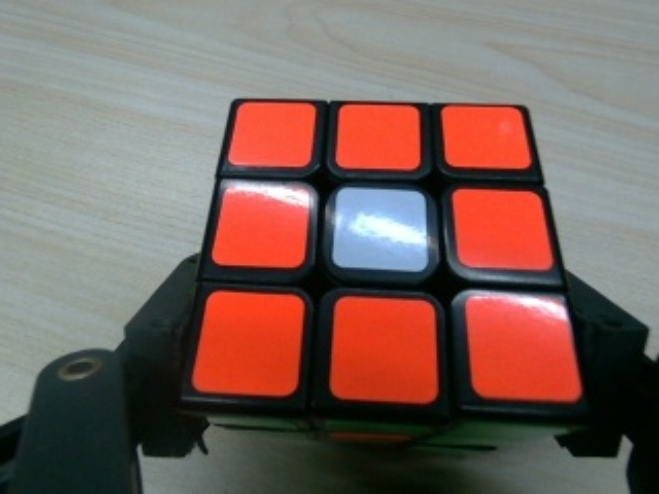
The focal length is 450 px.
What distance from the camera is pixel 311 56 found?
0.566 ft

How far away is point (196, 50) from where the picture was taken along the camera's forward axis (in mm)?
175

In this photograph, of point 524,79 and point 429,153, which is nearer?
point 429,153

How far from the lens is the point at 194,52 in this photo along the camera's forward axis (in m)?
0.17

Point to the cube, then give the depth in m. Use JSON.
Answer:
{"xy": [379, 256], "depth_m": 0.069}

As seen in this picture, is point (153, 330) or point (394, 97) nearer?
point (153, 330)

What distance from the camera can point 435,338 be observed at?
0.06 metres

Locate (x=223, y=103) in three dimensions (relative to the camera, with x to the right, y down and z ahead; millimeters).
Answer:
(-39, -52, 162)

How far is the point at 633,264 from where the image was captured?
0.13 meters

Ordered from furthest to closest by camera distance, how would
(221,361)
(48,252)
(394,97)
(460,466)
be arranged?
(394,97), (48,252), (460,466), (221,361)

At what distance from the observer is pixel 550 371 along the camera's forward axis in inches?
2.38

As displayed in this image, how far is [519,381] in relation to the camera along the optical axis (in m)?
0.06

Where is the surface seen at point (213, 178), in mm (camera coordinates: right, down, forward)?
(-38, -23, 146)

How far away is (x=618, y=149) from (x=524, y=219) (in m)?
0.10

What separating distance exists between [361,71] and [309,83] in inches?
0.80

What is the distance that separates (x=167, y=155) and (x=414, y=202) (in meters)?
0.11

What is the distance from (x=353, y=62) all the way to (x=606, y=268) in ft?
0.37

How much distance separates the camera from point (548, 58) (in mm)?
170
